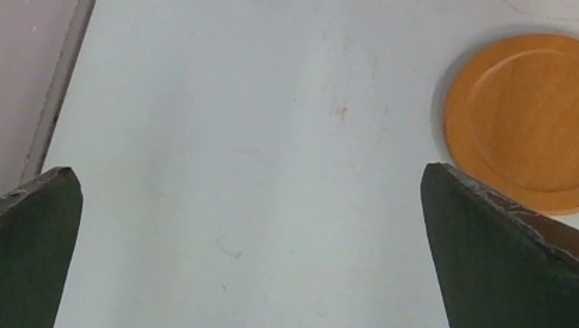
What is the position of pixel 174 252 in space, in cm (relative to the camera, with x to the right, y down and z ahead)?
(-6.1, 4.7, 32.4)

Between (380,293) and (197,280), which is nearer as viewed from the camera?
(380,293)

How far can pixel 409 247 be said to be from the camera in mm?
299

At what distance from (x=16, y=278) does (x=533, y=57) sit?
0.875 feet

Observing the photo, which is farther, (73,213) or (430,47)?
(430,47)

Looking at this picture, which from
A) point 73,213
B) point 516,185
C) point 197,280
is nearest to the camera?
point 73,213

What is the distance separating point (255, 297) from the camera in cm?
31.0

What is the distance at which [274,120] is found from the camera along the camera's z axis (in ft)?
1.078

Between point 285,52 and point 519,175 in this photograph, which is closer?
point 519,175

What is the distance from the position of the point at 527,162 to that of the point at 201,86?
175 millimetres

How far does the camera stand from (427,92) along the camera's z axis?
314 millimetres

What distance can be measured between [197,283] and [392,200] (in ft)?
0.356

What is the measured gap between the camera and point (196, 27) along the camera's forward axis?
1.158 ft

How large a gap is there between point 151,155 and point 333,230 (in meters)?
0.112

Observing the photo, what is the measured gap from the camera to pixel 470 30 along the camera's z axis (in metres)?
0.316

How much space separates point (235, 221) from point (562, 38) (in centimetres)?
18.8

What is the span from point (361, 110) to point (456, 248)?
195 mm

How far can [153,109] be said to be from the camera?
13.64 inches

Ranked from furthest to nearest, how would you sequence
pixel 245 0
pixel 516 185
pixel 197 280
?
pixel 245 0 > pixel 197 280 > pixel 516 185

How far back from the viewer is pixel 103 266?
332mm

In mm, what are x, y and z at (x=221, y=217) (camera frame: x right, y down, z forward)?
(-37, 28, 323)

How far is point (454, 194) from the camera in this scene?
0.130 meters

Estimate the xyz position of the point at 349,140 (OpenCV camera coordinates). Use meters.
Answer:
(0.030, -0.013, 0.317)
